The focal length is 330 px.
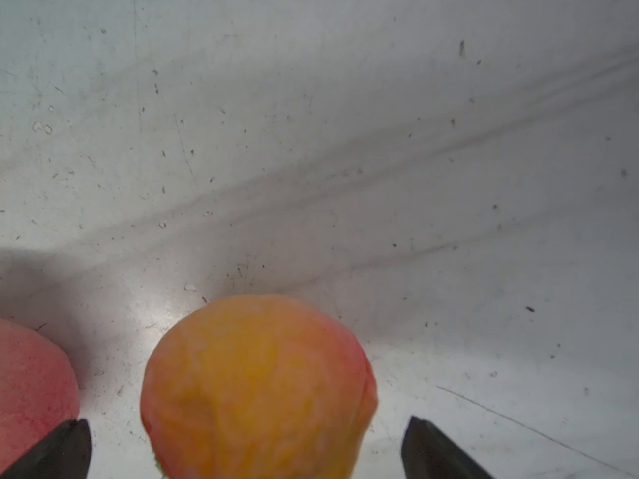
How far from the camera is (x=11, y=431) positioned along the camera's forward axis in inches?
3.58

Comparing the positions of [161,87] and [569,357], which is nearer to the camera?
[161,87]

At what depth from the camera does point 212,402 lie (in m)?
0.077

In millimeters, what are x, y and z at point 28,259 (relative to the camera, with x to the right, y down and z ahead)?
(-132, 8, 126)

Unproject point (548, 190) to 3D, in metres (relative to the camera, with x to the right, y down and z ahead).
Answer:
(0.076, -0.015, 0.135)

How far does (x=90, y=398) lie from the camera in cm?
13.9

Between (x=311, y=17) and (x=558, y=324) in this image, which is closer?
(x=311, y=17)

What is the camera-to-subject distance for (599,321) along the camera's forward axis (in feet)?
0.471

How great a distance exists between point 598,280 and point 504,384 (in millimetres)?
47

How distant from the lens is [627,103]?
13.2 centimetres

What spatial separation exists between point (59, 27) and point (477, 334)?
0.197 m

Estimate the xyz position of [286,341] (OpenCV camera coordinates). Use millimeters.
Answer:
(-10, 26, 89)

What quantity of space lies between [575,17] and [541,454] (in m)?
0.148

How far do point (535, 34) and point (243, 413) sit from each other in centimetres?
14.1

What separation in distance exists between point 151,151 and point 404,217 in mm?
101

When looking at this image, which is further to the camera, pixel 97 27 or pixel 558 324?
pixel 558 324

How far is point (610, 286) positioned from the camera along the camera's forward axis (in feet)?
0.465

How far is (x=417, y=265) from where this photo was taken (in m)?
0.137

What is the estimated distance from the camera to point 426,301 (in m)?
0.139

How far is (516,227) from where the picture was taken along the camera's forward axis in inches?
5.37

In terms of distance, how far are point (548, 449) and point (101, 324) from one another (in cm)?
19.3
